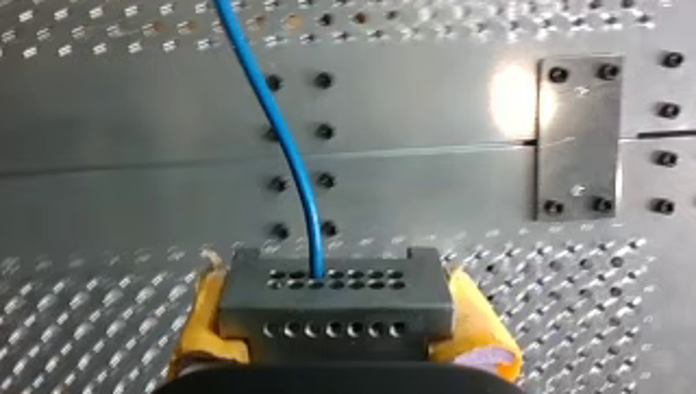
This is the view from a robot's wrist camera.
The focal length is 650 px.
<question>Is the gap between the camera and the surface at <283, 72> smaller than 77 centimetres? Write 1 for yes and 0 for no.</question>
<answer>1</answer>
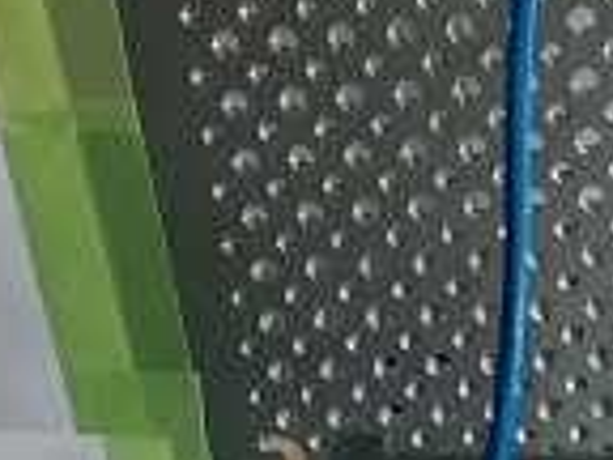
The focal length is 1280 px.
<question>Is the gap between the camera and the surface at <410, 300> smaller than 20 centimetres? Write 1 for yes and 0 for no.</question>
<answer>0</answer>
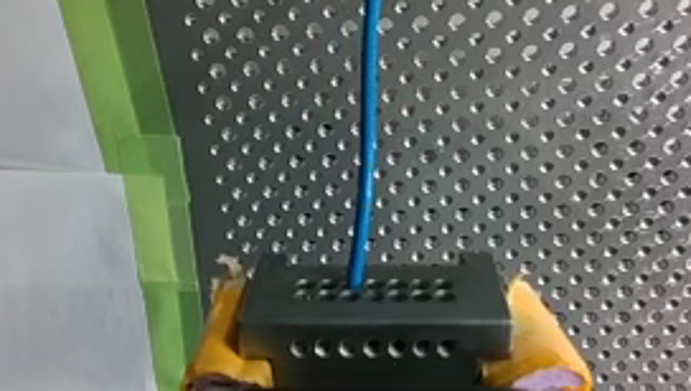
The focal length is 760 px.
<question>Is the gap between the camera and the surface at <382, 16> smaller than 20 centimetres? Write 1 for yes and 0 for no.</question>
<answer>0</answer>
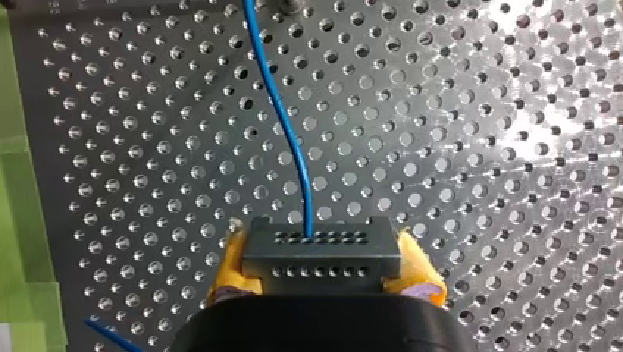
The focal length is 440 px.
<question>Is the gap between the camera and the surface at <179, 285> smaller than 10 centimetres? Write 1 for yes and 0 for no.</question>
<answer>0</answer>
